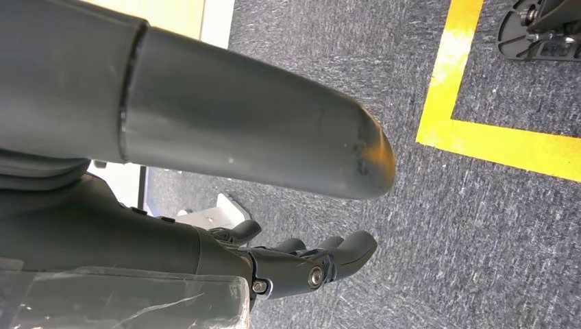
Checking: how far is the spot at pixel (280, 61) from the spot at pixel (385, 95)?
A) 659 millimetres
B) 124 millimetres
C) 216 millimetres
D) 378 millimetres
D)
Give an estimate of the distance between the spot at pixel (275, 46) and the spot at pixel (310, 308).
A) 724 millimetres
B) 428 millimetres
A)
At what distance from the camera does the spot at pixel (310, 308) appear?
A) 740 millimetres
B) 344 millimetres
A)
